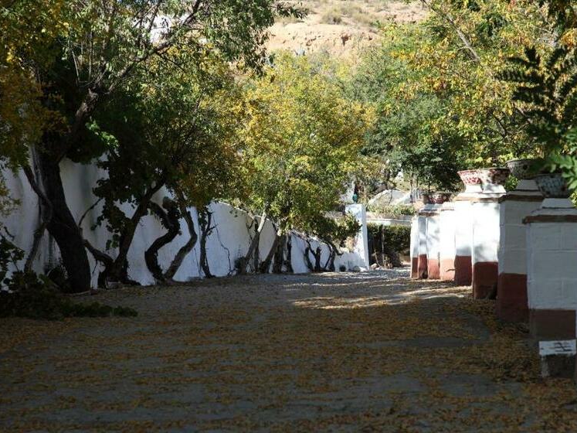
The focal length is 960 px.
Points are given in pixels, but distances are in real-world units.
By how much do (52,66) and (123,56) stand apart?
109cm

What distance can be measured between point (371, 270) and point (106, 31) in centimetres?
2821

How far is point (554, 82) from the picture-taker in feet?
20.4

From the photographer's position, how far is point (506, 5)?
15524 mm

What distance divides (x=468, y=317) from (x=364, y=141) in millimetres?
20443

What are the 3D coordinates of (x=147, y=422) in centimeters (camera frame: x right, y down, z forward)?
(-81, 117, 549)

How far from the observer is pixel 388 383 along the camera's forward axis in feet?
21.5

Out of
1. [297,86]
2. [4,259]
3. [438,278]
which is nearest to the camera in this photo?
[4,259]

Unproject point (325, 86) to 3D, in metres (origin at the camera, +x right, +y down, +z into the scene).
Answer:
(1.18, -4.15, 30.70)

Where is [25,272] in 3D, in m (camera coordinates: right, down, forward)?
(-3.63, 0.77, 13.28)

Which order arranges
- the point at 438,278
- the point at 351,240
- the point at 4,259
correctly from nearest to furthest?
1. the point at 4,259
2. the point at 438,278
3. the point at 351,240

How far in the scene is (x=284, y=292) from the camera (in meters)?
17.0

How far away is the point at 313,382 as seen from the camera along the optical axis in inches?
261

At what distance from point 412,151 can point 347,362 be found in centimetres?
2535

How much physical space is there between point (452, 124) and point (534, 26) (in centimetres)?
343

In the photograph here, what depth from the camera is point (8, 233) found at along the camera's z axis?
1344cm

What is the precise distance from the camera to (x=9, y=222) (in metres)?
14.8

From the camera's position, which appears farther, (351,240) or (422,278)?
(351,240)

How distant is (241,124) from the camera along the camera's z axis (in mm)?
21174

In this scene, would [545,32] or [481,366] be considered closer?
[481,366]

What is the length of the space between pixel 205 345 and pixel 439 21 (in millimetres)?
12653

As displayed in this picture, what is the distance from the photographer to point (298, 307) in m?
13.2

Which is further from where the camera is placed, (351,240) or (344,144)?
(351,240)
